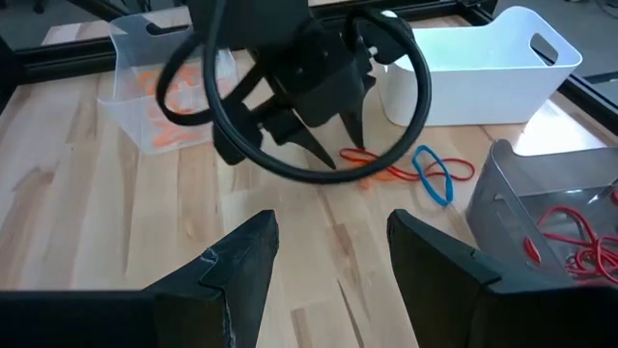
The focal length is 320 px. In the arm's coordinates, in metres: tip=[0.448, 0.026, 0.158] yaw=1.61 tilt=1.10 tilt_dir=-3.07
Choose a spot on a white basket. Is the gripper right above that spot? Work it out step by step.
White basket: pixel (494, 80)
Where the gripper would land: (335, 346)
Offset right in the picture ≈ 0.177 m
Offset up in the picture ≈ 0.227 m
Picture right, in the arm's axes = (cos(yaw), sin(yaw)) = (cos(1.61), sin(1.61)) = (-0.039, 0.999)
Picture up, in the arm's axes = (-sin(yaw), cos(yaw)) = (-0.999, -0.039)
Move = offset right × picture right + offset up × picture up = 0.177 × (-0.039, 0.999) + 0.227 × (-0.999, -0.039) = (-0.234, 0.168) m
Target = tip + move = (0.448, 0.026) + (-0.234, 0.168) = (0.214, 0.194) m
Distance to move = √((-0.234)² + 0.168²) = 0.288 m
Lined up (within 0.02 m)? 0.288 ≥ 0.02, so no
